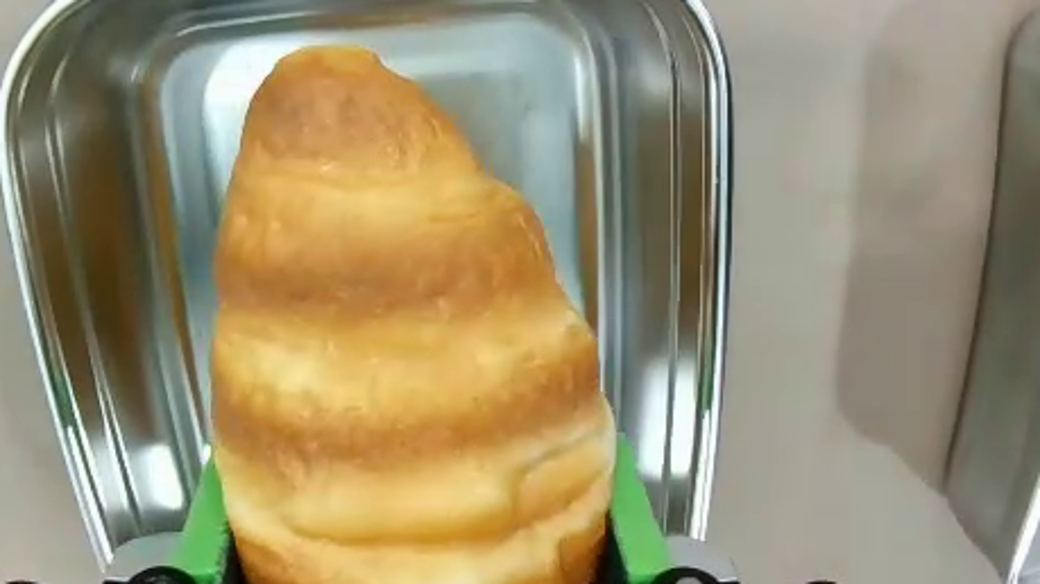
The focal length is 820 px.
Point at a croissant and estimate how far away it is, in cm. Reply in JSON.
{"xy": [397, 390], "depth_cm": 10.1}
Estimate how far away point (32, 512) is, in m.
0.219
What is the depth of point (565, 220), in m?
0.192
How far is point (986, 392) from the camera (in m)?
0.198
